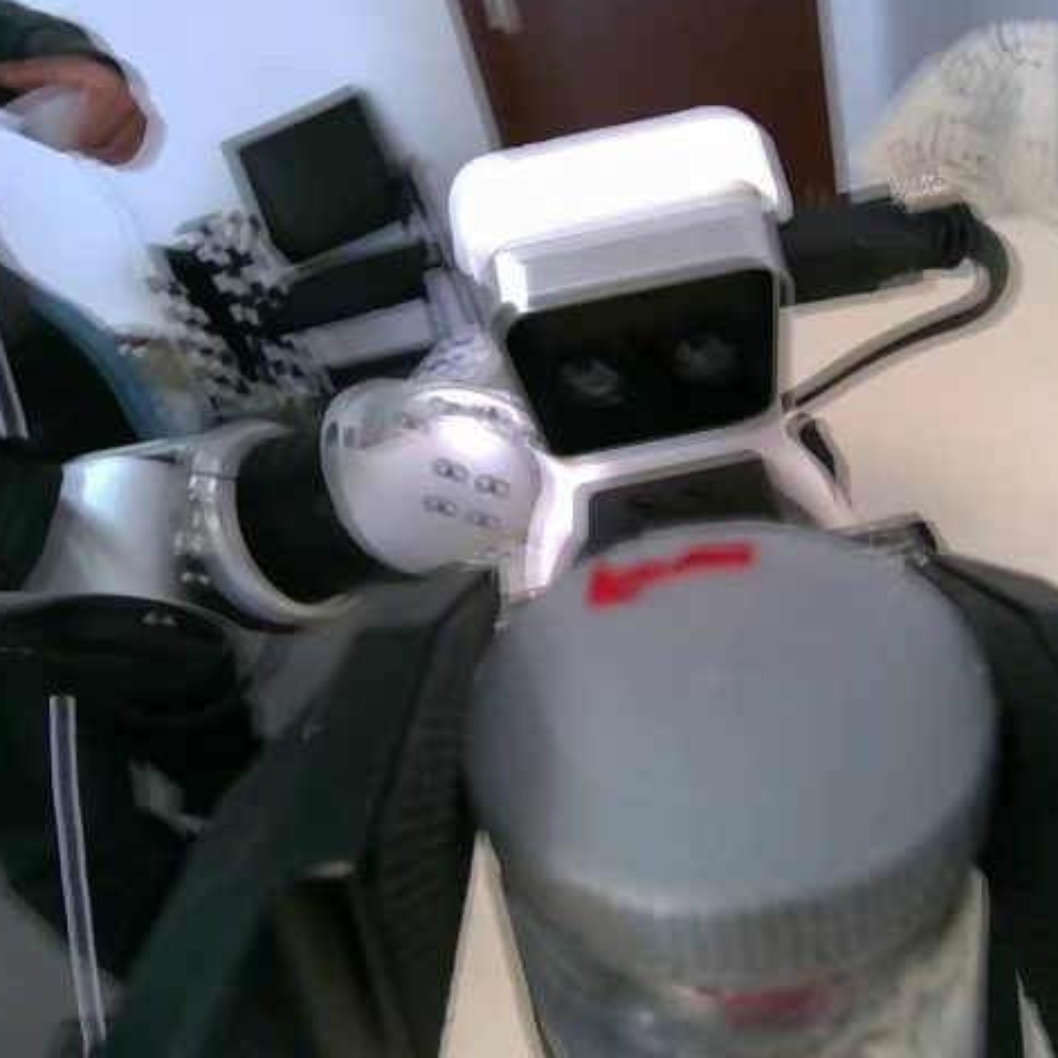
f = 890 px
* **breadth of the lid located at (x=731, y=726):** 45 mm
